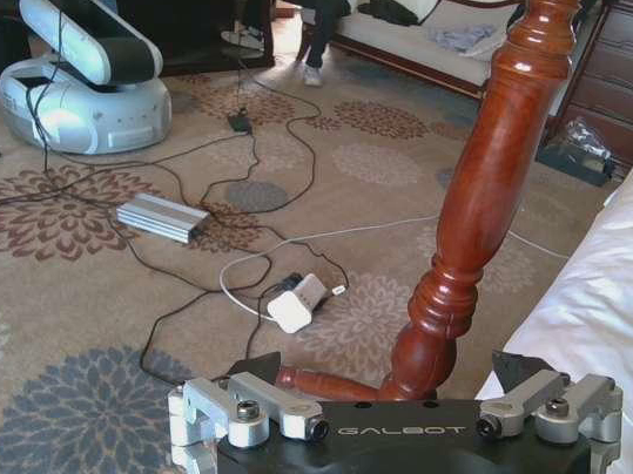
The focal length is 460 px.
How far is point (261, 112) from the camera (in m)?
2.507
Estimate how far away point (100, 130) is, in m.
1.723
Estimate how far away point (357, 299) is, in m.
1.415
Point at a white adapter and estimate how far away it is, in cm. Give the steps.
Location: (291, 307)
Endpoints: (290, 291), (312, 321)
Span in pixels = √((312 - 290)² + (321 - 291)²) = 37 px
Physical span ≈ 9.6 cm
Distance = focal length × physical span / span in pixels = 460 × 9.6 / 37 = 119.4 cm
